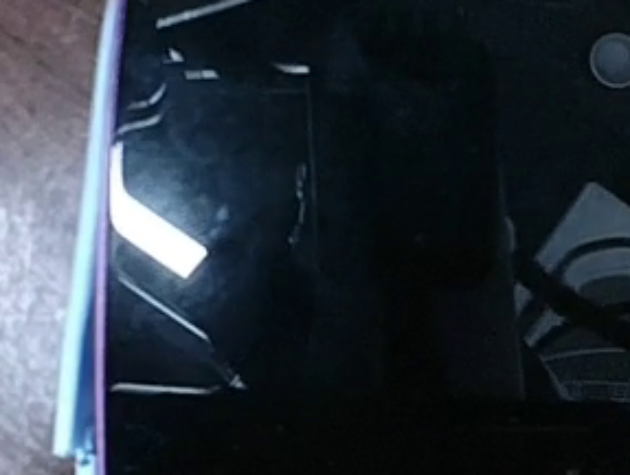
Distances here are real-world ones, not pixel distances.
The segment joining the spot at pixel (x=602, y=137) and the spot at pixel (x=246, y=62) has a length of 3.8 cm.
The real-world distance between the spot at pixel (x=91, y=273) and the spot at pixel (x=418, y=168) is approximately 3.7 cm.
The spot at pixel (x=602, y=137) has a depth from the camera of 7.4 cm.
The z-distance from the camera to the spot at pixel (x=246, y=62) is 7.5 cm.
